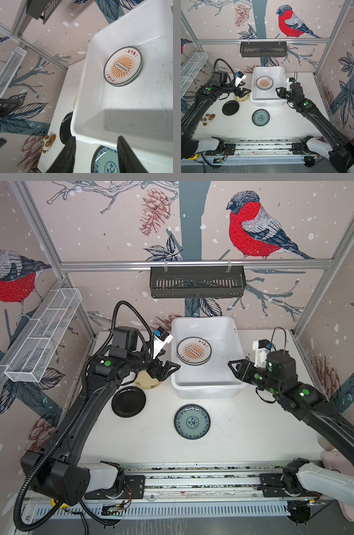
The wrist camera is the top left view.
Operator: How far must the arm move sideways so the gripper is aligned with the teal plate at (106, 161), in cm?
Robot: 3.9 right
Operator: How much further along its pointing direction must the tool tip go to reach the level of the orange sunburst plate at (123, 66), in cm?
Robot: 35.6
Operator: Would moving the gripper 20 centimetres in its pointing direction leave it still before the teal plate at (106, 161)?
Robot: No
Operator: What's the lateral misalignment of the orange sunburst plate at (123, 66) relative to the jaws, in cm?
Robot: 12.4 right
